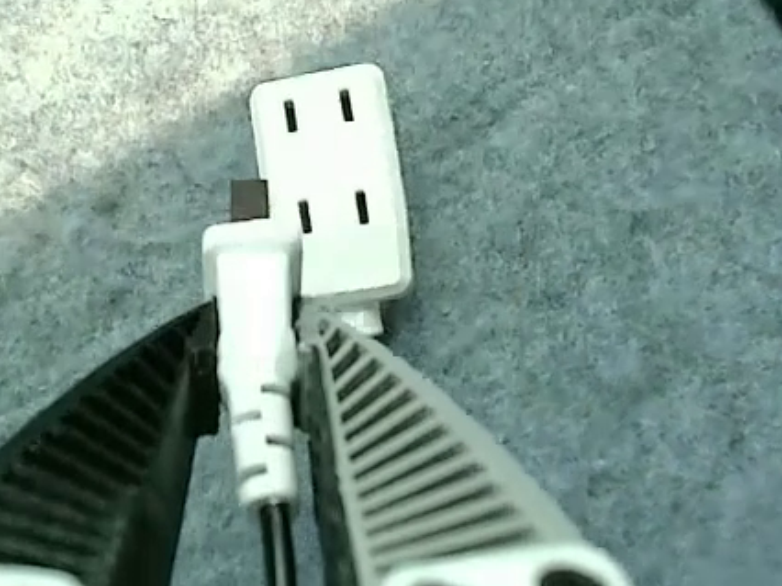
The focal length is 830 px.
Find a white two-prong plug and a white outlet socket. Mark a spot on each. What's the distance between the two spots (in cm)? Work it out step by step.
White two-prong plug: at (254, 322), depth: about 12.3 cm
White outlet socket: at (329, 182), depth: about 17.2 cm
Gap in the image plane: about 2.7 cm
Depth gap = 17.2 - 12.3 = 4.9 cm
Distance = sqrt(gap in the image plane^2 + depth gap^2) = sqrt(2.7^2 + 4.9^2) = 5.6 cm
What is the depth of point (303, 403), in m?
0.118
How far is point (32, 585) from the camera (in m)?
0.074
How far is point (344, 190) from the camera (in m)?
0.171
